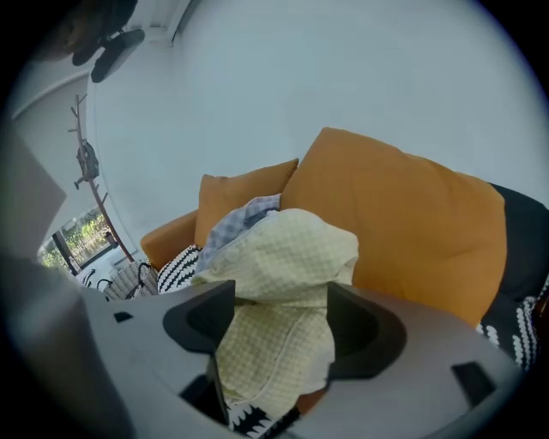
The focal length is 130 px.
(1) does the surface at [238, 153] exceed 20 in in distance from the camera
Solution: yes
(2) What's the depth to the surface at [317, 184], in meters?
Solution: roughly 0.246 m
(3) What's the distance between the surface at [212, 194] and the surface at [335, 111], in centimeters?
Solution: roughly 56.0 cm
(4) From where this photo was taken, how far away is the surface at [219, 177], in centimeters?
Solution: roughly 56.0 cm
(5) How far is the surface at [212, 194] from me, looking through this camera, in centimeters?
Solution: roughly 52.4 cm
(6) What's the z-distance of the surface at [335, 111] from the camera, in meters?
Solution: roughly 0.317 m
